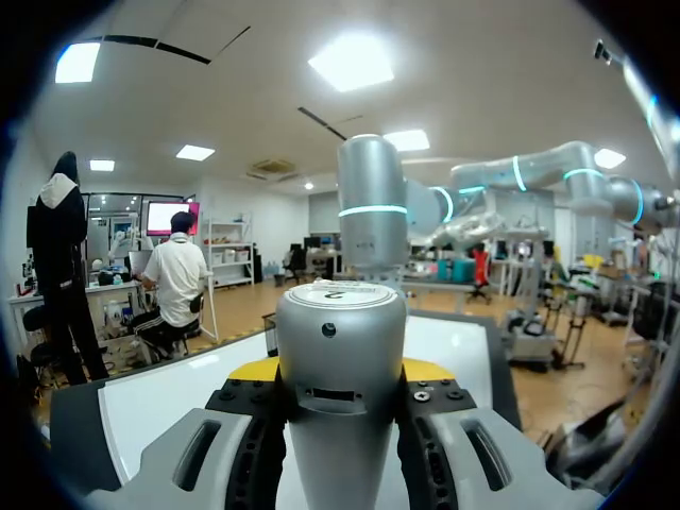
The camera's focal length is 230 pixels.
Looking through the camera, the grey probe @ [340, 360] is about 0.07 metres away.
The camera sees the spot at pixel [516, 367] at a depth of 1.44 metres.
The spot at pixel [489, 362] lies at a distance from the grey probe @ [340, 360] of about 0.53 metres.
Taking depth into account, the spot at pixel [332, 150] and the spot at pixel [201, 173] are 2.98 metres apart.
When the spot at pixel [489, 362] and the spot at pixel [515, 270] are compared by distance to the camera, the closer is the spot at pixel [489, 362].
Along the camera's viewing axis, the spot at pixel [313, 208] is 6.31 metres out.
